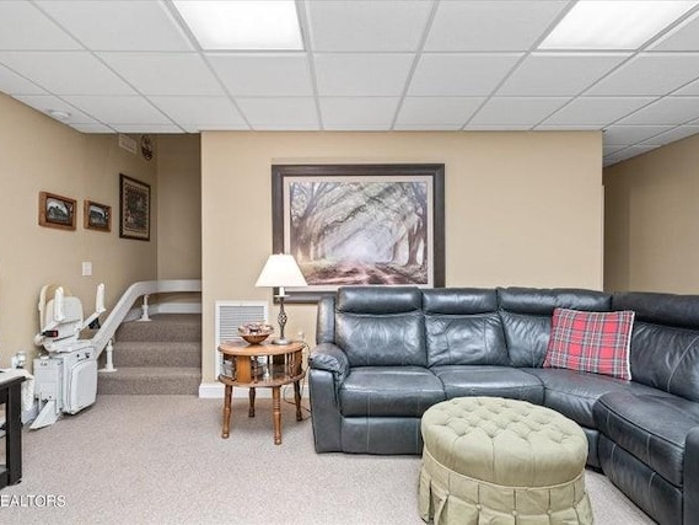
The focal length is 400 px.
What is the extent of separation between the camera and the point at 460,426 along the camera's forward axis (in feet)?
6.29

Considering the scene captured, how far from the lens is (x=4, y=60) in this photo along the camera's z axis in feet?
7.94

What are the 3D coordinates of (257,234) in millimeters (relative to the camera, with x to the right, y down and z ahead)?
(-883, -272, 3800)

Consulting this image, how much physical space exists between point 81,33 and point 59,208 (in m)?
1.84

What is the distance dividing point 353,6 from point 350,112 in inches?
52.5

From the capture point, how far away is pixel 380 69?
256 cm

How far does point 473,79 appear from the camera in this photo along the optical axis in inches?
107

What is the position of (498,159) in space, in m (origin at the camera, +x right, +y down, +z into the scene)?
(1.44, -1.00, 3.85)

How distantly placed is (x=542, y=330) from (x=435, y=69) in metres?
2.13

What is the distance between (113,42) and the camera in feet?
7.35

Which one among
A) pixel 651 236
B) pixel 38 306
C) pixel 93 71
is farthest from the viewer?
pixel 651 236

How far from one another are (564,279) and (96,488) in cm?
399

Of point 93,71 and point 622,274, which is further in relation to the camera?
point 622,274

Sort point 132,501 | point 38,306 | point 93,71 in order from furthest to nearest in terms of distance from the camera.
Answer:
point 38,306
point 93,71
point 132,501

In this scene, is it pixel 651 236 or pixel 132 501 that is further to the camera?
pixel 651 236

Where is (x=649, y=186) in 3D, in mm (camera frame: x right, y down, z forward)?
(3436, -874, 4581)

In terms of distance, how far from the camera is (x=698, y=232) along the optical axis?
3.89 m

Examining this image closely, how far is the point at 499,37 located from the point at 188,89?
2.08 meters

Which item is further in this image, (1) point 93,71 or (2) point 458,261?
(2) point 458,261

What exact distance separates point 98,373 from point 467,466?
356cm

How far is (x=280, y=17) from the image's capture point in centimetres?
205

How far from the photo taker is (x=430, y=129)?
12.3 feet

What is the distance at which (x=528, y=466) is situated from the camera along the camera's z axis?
170 cm
